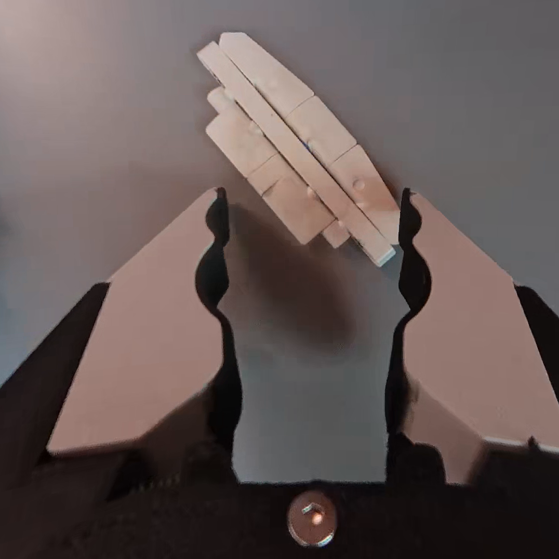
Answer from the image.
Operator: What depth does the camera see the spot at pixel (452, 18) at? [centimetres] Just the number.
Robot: 14.7
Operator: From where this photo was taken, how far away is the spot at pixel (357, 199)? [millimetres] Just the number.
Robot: 150
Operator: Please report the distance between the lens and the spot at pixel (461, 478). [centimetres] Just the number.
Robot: 6.8
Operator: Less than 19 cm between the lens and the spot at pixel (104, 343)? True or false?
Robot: True.
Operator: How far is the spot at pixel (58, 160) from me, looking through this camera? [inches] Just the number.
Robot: 6.3
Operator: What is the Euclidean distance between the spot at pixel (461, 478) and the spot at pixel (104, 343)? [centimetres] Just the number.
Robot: 6.6
